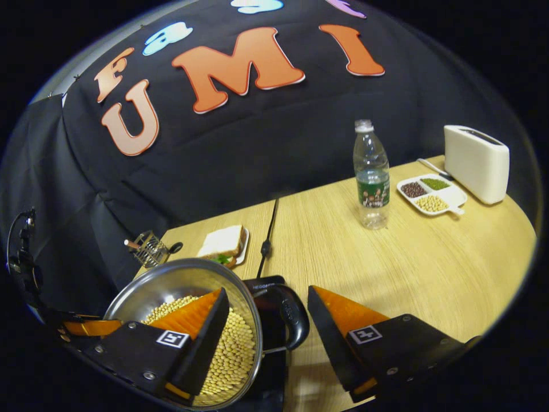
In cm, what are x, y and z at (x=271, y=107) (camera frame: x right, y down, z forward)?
(-0.4, -33.4, 47.9)

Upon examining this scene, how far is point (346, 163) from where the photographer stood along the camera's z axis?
60.5cm

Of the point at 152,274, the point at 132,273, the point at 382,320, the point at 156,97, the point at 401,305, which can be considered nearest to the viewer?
the point at 382,320

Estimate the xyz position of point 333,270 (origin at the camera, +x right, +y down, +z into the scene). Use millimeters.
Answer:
(104, 128, 291)

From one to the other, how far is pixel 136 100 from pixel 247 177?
539mm

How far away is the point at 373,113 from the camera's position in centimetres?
49.1

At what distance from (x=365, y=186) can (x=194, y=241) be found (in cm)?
51.1

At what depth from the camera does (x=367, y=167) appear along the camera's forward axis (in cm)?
27.1

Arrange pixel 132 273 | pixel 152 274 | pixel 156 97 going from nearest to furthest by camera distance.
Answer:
1. pixel 152 274
2. pixel 156 97
3. pixel 132 273

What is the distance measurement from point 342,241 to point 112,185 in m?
0.898

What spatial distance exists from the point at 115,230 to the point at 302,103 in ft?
3.312

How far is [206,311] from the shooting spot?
0.097m

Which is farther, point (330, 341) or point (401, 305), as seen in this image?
point (401, 305)

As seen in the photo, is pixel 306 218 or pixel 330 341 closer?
pixel 330 341

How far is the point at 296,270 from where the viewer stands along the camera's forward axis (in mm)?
321

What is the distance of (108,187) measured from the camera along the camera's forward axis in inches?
22.46

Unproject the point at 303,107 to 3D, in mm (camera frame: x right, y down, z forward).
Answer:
(94, -342, 485)

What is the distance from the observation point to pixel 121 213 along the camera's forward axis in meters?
0.658

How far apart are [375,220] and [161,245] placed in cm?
58.5

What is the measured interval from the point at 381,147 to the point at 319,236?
0.238 meters

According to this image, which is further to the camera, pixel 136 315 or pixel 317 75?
pixel 317 75

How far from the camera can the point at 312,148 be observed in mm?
567

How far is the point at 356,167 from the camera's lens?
0.290 meters
